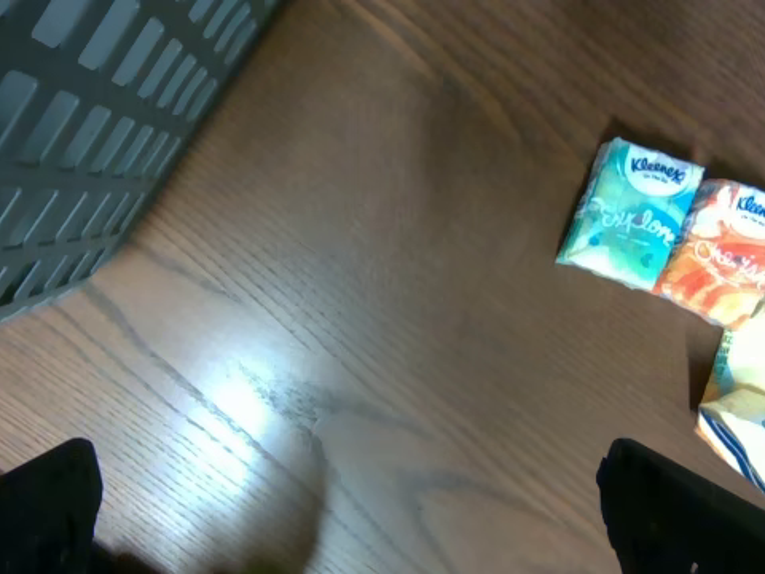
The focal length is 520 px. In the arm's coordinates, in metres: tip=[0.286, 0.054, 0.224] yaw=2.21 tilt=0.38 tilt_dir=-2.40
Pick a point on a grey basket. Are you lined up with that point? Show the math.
Grey basket: pixel (19, 106)
Spot straight below the gripper: (356, 313)
Offset right in the image ≈ -0.099 m
Offset up in the image ≈ 0.083 m
Image right, in the arm's axes = (cos(yaw), sin(yaw)) = (cos(2.21), sin(2.21)) = (-0.597, 0.803)
Image up, in the arm's axes = (-sin(yaw), cos(yaw)) = (-0.803, -0.597)
Move = offset right * image right + offset up * image up = -0.099 * (-0.597, 0.803) + 0.083 * (-0.803, -0.597) = (-0.008, -0.129) m
New position = tip + move = (0.286, 0.054) + (-0.008, -0.129) = (0.278, -0.075) m
Length of the move = sqrt((-0.008)^2 + (-0.129)^2) = 0.129 m
Lined up (within 0.02 m)? 0.129 >= 0.02, so no
